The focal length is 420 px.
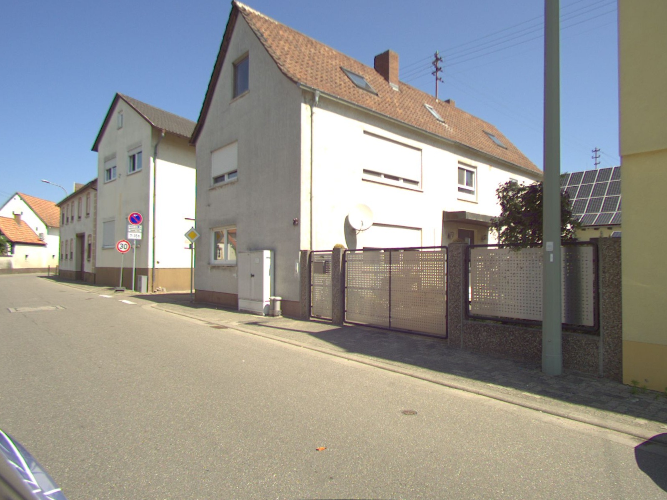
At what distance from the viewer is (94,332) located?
893cm

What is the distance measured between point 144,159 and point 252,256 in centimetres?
1228

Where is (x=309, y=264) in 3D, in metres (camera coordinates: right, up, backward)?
(-0.59, -0.36, -10.53)

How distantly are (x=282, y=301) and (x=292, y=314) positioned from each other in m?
0.45

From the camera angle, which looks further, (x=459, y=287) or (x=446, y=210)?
(x=446, y=210)

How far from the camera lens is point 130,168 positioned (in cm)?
2259

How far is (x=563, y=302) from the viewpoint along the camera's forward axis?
5518 millimetres

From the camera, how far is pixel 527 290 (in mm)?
6377

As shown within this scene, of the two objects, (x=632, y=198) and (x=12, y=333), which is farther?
(x=12, y=333)

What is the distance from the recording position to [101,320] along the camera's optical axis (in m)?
10.7

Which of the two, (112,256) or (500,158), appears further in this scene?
(112,256)

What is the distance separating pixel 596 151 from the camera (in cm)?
3239

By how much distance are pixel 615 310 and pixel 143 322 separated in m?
10.1

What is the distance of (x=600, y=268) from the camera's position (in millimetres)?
5461

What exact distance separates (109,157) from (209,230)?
525 inches

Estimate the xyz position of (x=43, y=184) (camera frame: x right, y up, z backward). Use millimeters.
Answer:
(-24843, 5467, -36552)

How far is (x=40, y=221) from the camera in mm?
51584

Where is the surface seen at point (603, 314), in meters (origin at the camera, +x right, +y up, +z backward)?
(3.72, -0.86, -5.59)

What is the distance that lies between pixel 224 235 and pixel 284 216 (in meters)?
3.87

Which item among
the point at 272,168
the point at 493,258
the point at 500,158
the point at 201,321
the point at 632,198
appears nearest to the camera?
the point at 632,198

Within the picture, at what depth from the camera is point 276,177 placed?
11.7 m

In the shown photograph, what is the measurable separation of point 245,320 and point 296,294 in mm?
1584

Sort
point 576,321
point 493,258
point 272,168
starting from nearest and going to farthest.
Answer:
point 576,321 < point 493,258 < point 272,168
